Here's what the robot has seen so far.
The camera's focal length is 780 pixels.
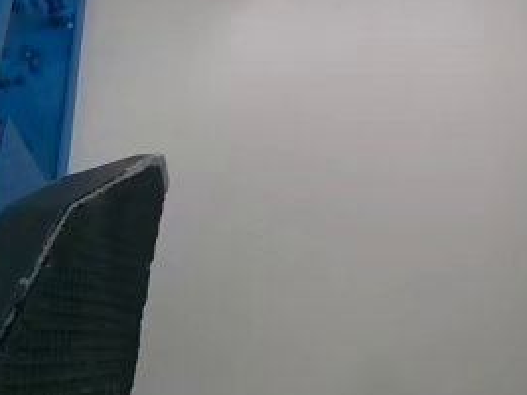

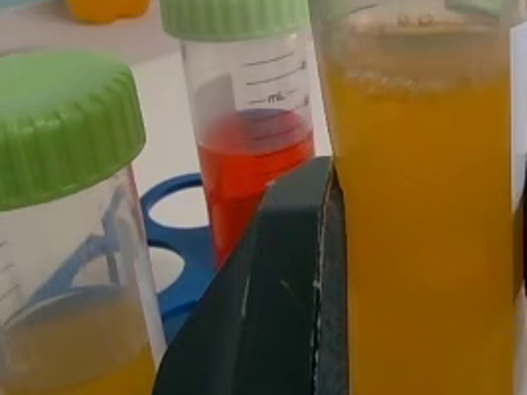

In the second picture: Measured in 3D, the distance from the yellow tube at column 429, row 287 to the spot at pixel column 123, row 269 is 6.3 cm.
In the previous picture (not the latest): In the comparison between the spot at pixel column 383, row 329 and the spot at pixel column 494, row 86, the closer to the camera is the spot at pixel column 383, row 329.
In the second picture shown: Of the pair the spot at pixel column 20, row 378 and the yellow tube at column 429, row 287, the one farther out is the spot at pixel column 20, row 378.
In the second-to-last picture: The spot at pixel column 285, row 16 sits 23.4 cm from the camera.
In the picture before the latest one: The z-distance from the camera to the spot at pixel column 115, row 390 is 8.9 cm.
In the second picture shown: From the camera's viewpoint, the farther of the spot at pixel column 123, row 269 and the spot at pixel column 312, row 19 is the spot at pixel column 123, row 269.
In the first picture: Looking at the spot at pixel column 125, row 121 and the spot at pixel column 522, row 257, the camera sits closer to the spot at pixel column 522, row 257.
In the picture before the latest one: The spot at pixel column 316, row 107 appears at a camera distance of 20.9 cm.
